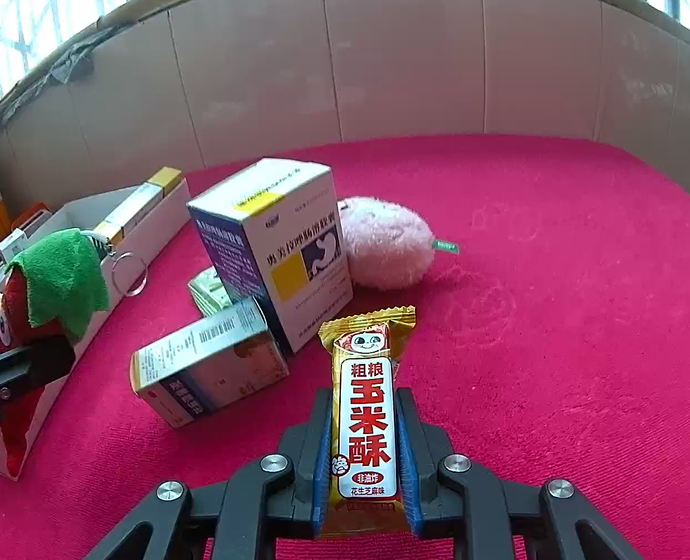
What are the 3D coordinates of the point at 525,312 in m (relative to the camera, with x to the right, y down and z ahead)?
(0.100, 0.017, 0.171)

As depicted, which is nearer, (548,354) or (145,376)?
(145,376)

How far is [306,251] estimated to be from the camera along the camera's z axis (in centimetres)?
15.3

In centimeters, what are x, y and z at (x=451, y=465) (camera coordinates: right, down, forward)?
(2.6, 4.5, 7.1)

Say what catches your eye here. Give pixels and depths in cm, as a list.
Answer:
- green packet (208, 289): 20.5 cm
- snack bar (365, 409): 9.8 cm
- red cloth (560, 314): 16.5 cm
- pink plush (387, 242): 17.2 cm

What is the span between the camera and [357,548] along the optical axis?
9.5 centimetres

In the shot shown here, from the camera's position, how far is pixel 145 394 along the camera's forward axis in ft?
0.408

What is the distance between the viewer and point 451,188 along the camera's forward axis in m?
0.292

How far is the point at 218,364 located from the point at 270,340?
0.082ft

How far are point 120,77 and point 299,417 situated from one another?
1.637 feet

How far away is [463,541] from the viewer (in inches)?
1.99

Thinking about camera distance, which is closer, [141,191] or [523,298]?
[523,298]

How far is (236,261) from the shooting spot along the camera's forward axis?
0.477 feet

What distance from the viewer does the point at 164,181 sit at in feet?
0.892

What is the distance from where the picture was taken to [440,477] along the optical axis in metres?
0.070

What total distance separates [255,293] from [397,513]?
109mm

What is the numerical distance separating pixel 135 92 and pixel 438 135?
0.426 meters

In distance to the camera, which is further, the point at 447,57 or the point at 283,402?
the point at 447,57
